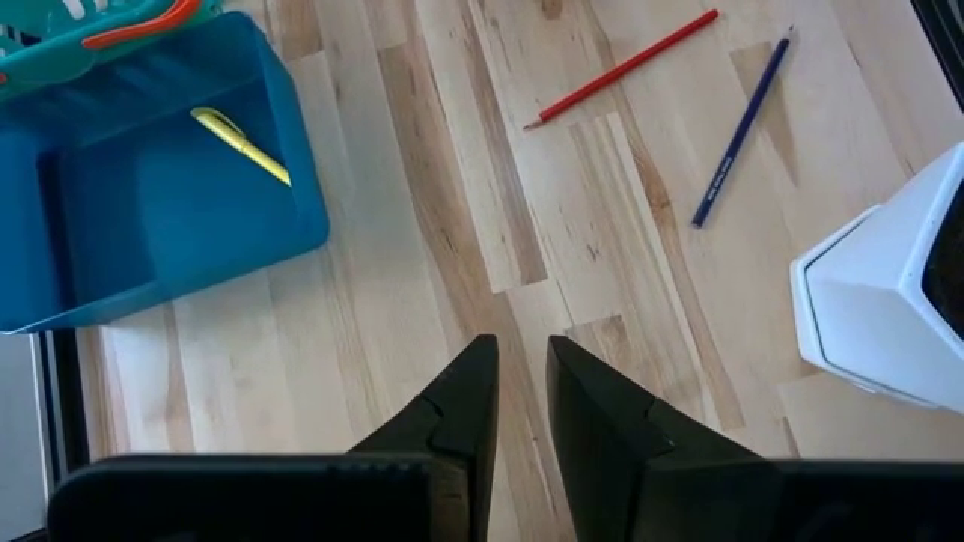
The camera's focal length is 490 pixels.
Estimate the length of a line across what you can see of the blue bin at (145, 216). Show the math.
Actual size ≈ 19.0 cm
Opposite edges: (98, 68), (178, 296)
Size in the image = √((178 - 98)² + (296 - 68)²) = 242 px
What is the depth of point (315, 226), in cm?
37.8
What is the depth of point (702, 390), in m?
0.36
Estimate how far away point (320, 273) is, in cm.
40.3
